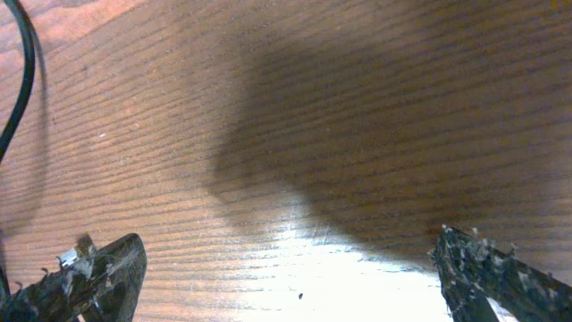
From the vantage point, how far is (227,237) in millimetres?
129

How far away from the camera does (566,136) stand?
0.280 feet

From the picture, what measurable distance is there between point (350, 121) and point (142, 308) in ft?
0.466

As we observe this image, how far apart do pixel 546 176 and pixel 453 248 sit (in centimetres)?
3.7

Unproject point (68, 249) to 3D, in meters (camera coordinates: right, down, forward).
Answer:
(-0.125, 0.052, 0.167)

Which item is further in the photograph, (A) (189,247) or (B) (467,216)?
(A) (189,247)

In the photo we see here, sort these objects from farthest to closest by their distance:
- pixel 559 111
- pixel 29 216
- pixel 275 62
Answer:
1. pixel 29 216
2. pixel 275 62
3. pixel 559 111

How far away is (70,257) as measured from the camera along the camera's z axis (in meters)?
0.167

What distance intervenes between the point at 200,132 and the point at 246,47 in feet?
0.136

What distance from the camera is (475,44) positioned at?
0.298 feet

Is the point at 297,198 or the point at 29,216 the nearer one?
the point at 297,198

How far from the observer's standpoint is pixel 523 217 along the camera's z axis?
0.091m

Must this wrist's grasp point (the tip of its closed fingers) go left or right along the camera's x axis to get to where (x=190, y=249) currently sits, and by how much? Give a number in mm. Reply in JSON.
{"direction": "left", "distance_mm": 44}

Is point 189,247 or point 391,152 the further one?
point 189,247

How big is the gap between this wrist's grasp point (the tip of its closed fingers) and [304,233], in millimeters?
24

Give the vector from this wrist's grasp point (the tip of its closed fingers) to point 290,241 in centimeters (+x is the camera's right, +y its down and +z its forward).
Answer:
(0.3, -0.2, 2.4)

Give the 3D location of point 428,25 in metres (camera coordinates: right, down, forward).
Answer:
(0.048, -0.044, 0.095)

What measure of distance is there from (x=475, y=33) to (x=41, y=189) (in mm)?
227

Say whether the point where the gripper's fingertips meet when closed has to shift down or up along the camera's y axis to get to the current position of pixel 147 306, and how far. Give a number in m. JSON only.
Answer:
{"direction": "down", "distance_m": 0.041}

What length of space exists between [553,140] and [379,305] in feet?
0.258

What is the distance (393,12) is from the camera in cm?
9.8

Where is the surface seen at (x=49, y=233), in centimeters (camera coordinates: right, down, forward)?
(-14.0, 4.4, 17.2)

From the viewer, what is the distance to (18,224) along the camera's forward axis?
18.1 centimetres

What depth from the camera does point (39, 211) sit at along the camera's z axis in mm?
173

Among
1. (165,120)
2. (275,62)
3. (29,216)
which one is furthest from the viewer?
(29,216)

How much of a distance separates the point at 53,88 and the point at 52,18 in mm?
37

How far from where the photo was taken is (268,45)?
4.50 inches
